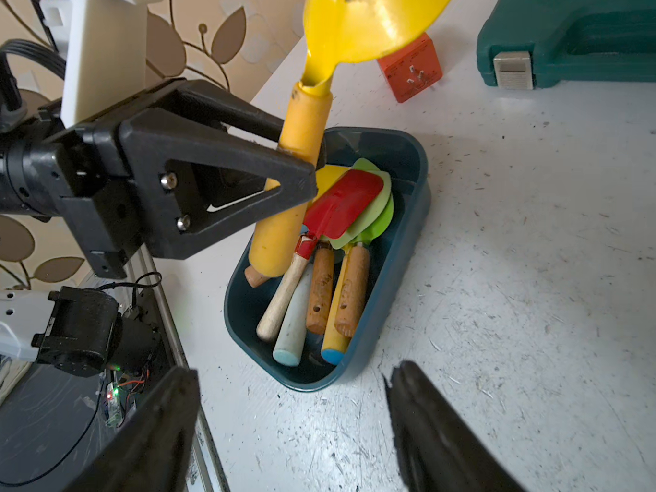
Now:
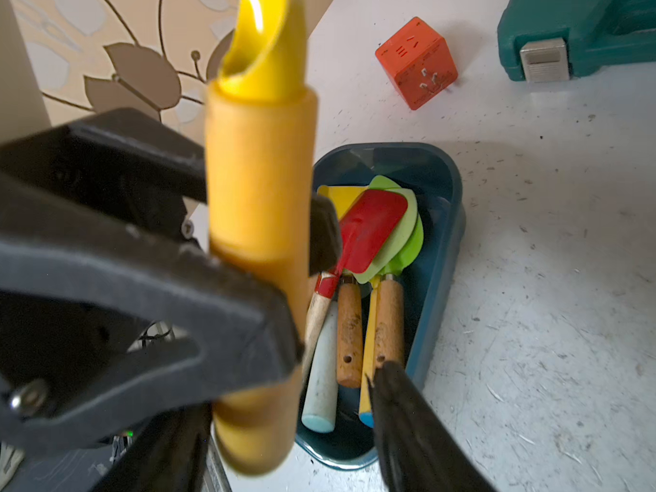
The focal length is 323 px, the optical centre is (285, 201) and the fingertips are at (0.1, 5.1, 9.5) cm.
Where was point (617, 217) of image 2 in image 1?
[551, 208]
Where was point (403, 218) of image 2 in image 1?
[378, 196]
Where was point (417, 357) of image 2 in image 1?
[372, 309]
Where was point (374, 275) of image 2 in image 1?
[347, 242]
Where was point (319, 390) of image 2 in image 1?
[290, 331]
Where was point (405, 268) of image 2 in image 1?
[374, 239]
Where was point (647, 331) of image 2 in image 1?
[558, 299]
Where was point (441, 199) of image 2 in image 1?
[411, 183]
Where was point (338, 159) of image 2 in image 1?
[328, 140]
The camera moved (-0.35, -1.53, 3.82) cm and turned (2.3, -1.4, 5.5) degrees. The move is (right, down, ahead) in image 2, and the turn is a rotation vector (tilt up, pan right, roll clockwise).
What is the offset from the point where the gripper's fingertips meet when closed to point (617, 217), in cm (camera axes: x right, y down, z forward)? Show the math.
Same point in image 1: (551, 208)
Lens distortion: small
Without the rotation = (551, 208) rotated by (-2.3, 1.4, -5.5) degrees = (565, 195)
Parallax in x = 565 - 617 = -52 px
Pixels from centre = 565 - 285 = 280 px
Depth = (focal length · move right - pixels from centre · move ahead) / parallax = (323 · (-0.35) - 280 · 3.82) / (-52) = (-113.05 - 1069.6) / (-52) = -1182.65 / (-52) = 22.7 cm
Right of the camera = (x - centre x) · depth / focal length = (617 - 285) · 22.7 / 323 = 23.3 cm
Down from the camera = (y - centre y) · depth / focal length = (217 - 201) · 22.7 / 323 = 1.1 cm
From the fingertips = (right, down, depth) - fingertips = (23.3, 1.1, 22.7) - (0.1, 5.1, 9.5) = (23.2, -4.0, 13.2) cm
If I closed now, would that point be between the fingertips? no
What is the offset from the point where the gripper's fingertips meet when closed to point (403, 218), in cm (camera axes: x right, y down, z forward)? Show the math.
Same point in image 1: (378, 196)
Lens distortion: small, but non-square pixels can throw off triangulation
Depth ≈ 29.6 cm
Right of the camera = (x - centre x) · depth / focal length = (403 - 285) · 29.6 / 323 = 10.8 cm
Down from the camera = (y - centre y) · depth / focal length = (218 - 201) · 29.6 / 323 = 1.6 cm
From the fingertips = (right, down, depth) - fingertips = (10.8, 1.6, 29.6) - (0.1, 5.1, 9.5) = (10.7, -3.5, 20.1) cm
If I closed now, would that point be between the fingertips? no
